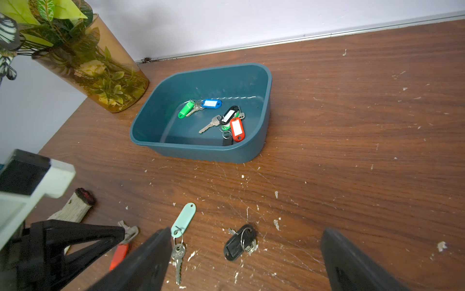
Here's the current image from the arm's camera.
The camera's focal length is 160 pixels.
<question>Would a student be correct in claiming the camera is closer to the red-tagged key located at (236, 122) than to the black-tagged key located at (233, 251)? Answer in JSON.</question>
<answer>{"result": "no"}</answer>
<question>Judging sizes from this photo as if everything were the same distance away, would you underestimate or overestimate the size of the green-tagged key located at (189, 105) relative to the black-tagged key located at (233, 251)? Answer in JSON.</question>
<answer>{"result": "underestimate"}</answer>
